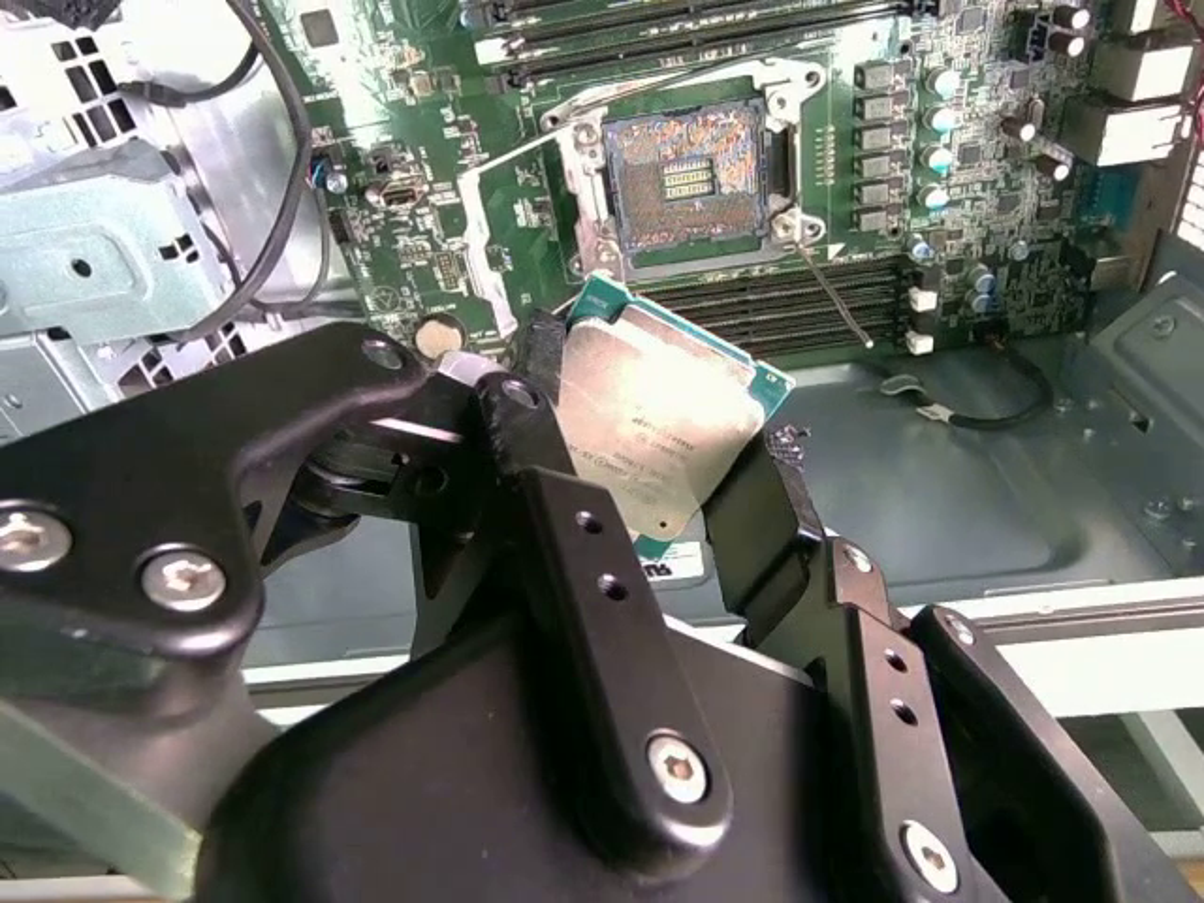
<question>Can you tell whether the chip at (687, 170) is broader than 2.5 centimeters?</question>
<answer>yes</answer>
